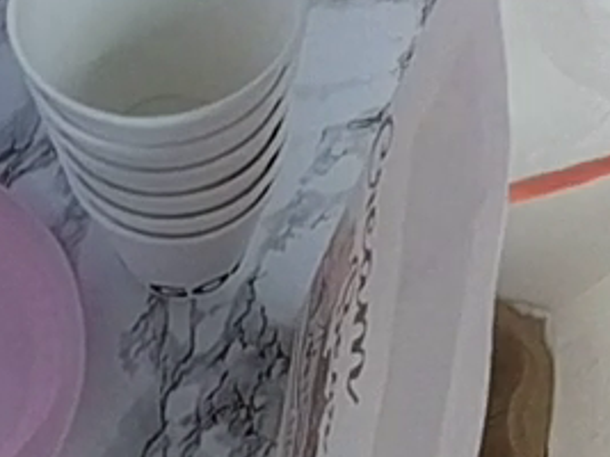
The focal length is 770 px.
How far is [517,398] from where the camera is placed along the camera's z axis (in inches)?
13.03

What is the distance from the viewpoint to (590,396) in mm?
315

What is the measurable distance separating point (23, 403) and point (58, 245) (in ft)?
0.255

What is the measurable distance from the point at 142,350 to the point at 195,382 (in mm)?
30

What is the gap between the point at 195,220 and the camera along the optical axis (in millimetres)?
264

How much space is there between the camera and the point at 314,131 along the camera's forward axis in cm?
42.9

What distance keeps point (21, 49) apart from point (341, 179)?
9.41 inches

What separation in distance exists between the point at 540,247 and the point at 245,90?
15.5 centimetres

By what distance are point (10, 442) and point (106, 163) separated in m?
0.182

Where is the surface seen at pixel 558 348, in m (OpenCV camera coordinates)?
(0.117, 0.056, 0.341)

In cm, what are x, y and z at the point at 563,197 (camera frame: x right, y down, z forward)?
(9.6, -1.1, 27.6)

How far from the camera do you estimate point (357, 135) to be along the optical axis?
1.412 ft

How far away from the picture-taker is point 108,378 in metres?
0.362

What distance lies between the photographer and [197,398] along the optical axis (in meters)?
0.364

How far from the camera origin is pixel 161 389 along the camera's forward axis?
363mm

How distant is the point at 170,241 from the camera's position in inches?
10.88

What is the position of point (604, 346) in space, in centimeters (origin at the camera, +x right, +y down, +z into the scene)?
(13.0, 5.2, 31.7)

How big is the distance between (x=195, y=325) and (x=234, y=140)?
0.170 m
